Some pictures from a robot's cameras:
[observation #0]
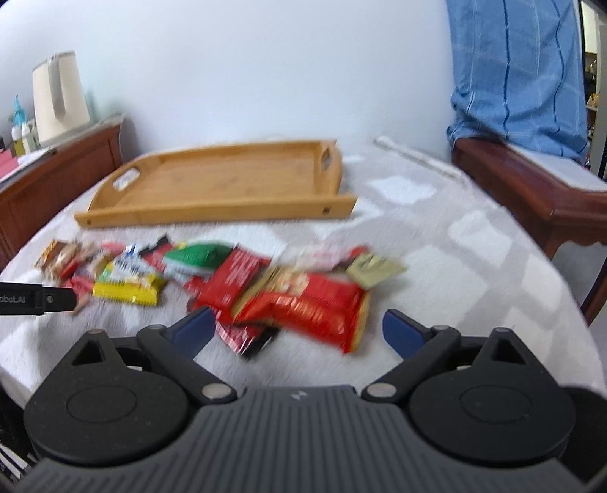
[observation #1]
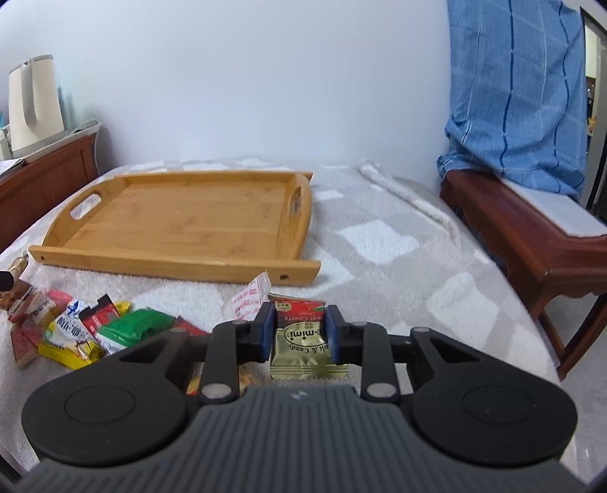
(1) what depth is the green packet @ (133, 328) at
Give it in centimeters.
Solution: 18 cm.
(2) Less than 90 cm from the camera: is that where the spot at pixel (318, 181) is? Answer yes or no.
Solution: Yes.
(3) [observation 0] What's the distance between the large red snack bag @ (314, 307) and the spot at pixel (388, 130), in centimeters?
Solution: 66 cm.
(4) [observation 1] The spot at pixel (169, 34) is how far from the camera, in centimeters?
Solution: 51 cm.
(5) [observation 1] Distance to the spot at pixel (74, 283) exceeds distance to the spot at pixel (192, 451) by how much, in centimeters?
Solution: 21 cm.
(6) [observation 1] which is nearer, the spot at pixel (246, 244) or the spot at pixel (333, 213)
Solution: The spot at pixel (246, 244).
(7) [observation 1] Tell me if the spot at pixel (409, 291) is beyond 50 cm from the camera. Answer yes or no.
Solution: No.
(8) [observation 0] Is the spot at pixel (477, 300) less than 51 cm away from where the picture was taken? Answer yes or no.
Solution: Yes.
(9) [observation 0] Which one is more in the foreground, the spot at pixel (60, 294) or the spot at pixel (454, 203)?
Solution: The spot at pixel (60, 294).
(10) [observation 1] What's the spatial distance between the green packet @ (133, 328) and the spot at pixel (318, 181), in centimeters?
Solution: 42 cm.
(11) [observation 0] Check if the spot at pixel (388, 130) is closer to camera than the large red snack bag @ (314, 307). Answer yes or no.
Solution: No.
